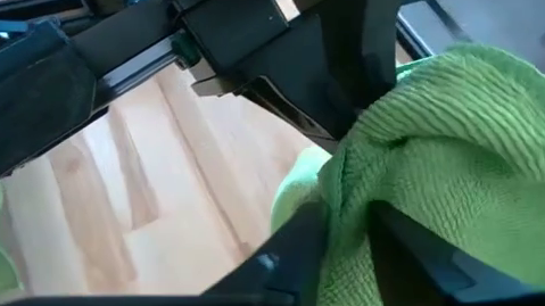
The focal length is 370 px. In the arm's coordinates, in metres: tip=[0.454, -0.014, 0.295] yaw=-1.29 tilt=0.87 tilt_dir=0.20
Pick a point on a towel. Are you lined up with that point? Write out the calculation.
Towel: pixel (348, 201)
Spot straight below the gripper: (353, 221)
Gap right in the image ≈ -0.001 m
Gap up in the image ≈ 0.006 m
Image right, in the arm's axes = (cos(yaw), sin(yaw)) = (cos(-1.29), sin(-1.29)) = (0.277, -0.961)
Image up, in the arm's axes = (-sin(yaw), cos(yaw)) = (0.961, 0.277)
Move = gap right · image right + gap up · image up = -0.001 · (0.277, -0.961) + 0.006 · (0.961, 0.277) = (0.005, 0.003) m
Goal = tip + move = (0.454, -0.014) + (0.005, 0.003) = (0.459, -0.011) m
Distance to move = √(0.005² + 0.003²) = 0.006 m
Lined up (within 0.02 m)? 0.006 < 0.02, so yes
